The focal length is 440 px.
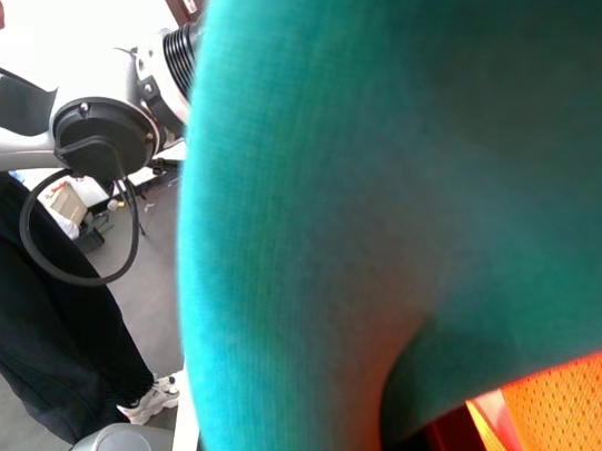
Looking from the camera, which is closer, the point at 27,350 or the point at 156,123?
the point at 156,123

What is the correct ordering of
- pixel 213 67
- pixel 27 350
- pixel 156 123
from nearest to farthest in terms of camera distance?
pixel 213 67, pixel 156 123, pixel 27 350

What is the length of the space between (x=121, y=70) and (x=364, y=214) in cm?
27.6

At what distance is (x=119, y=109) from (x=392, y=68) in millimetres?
264

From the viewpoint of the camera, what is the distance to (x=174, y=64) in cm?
26.7

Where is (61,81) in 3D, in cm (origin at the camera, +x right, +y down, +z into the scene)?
(-16.5, -9.9, 29.2)

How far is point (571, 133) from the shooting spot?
0.052 meters

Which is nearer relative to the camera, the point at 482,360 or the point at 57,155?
the point at 482,360

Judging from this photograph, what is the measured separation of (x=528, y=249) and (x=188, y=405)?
0.049m

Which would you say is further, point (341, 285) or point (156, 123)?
point (156, 123)

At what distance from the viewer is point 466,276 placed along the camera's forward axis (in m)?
0.060

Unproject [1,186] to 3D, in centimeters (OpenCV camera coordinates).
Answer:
(-54.9, -7.2, 77.0)

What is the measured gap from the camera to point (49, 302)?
83.1 cm

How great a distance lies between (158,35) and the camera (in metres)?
0.277

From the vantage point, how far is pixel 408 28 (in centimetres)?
4.8

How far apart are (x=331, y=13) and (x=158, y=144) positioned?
0.272 metres

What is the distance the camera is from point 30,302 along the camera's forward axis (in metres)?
0.802

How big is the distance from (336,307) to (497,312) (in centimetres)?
2.4

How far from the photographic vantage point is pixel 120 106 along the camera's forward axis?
27.3cm

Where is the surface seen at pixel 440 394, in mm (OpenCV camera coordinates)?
(20, 25, 64)

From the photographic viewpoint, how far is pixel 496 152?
0.053m

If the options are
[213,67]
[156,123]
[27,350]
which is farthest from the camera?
[27,350]
